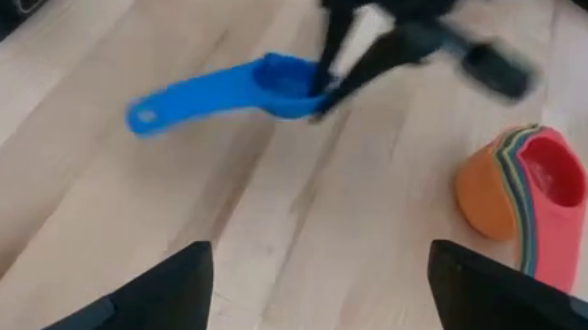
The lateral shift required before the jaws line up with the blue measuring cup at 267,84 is 1.6 centimetres to the left.
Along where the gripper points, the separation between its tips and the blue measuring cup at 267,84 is 17.2 centimetres.
